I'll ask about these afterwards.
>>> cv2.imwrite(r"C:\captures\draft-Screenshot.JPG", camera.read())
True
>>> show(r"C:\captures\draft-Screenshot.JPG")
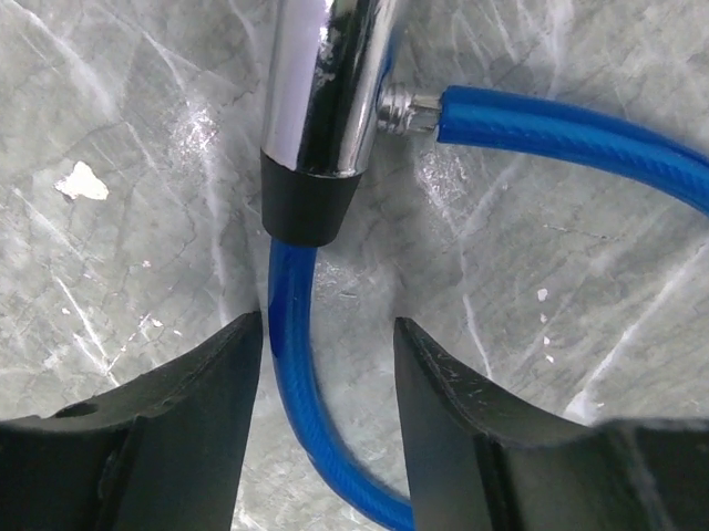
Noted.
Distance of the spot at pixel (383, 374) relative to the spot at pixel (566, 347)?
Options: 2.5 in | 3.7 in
2.5 in
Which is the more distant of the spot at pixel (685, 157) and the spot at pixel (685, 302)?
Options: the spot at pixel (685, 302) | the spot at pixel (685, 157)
the spot at pixel (685, 302)
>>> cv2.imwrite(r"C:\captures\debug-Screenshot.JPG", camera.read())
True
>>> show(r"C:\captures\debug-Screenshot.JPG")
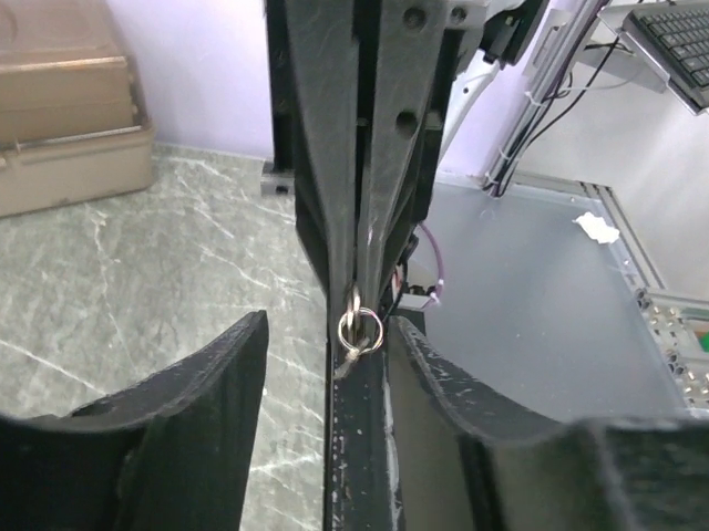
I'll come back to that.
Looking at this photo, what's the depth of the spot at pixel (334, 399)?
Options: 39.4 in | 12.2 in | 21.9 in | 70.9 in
21.9 in
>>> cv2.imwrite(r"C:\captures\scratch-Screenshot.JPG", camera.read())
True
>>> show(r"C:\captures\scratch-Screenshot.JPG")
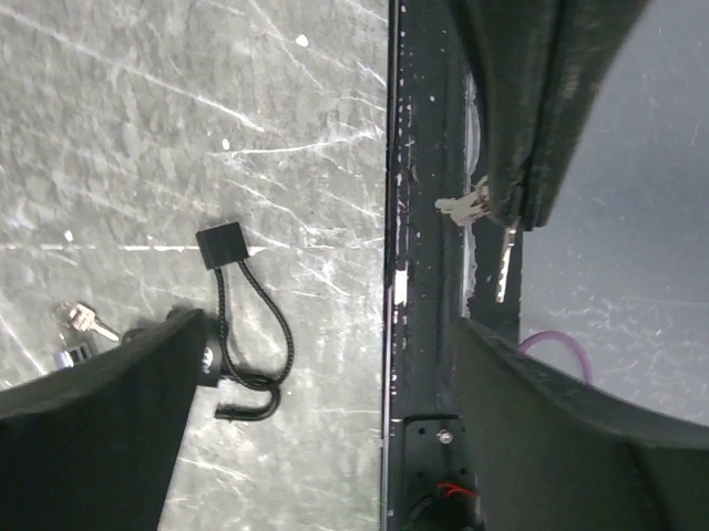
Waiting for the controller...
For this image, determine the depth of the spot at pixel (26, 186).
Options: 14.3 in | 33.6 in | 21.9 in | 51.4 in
14.3 in
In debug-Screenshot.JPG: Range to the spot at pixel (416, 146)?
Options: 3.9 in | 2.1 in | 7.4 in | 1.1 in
7.4 in
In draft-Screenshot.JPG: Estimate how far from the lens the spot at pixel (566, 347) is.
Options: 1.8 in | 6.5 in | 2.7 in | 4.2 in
6.5 in
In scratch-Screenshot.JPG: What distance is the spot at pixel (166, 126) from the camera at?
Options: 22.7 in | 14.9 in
14.9 in
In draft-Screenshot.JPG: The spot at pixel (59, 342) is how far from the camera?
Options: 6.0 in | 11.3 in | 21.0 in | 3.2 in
6.0 in
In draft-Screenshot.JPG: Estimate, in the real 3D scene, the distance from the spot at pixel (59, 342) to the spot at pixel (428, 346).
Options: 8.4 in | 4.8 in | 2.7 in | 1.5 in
4.8 in
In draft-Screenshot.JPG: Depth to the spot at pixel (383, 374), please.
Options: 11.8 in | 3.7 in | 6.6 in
6.6 in
